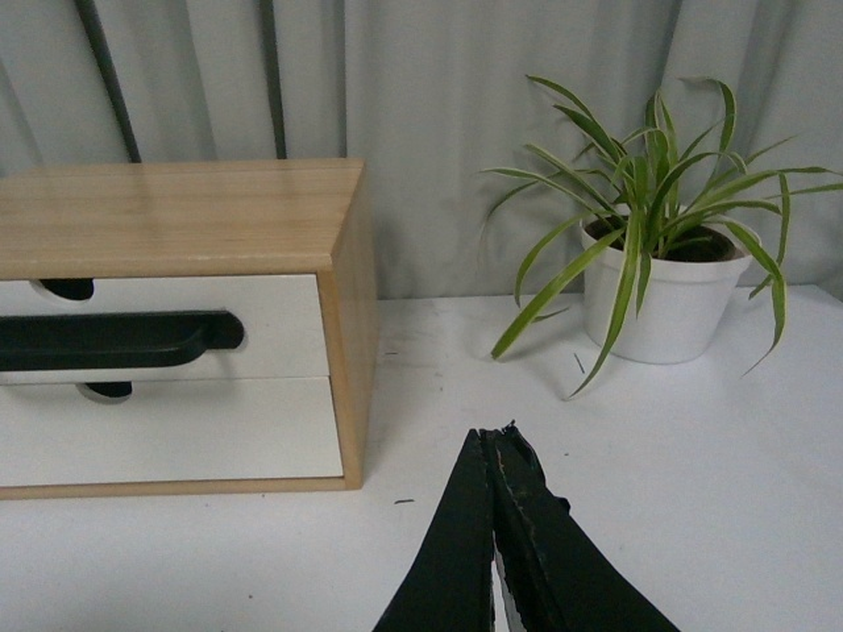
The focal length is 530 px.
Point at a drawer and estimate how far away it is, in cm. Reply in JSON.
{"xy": [200, 428], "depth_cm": 38.6}
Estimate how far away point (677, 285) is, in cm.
50.0
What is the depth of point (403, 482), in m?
0.431
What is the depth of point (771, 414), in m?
0.493
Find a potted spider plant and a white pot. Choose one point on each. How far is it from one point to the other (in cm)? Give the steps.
Potted spider plant: at (672, 279), depth ≈ 49.7 cm
White pot: at (672, 329), depth ≈ 53.3 cm
Difference in the image plane ≈ 5.1 cm
Depth difference = 53.3 - 49.7 = 3.6 cm
Straight-line distance = sqrt(difference in the image plane^2 + depth difference^2) = sqrt(5.1^2 + 3.6^2) = 6.2 cm
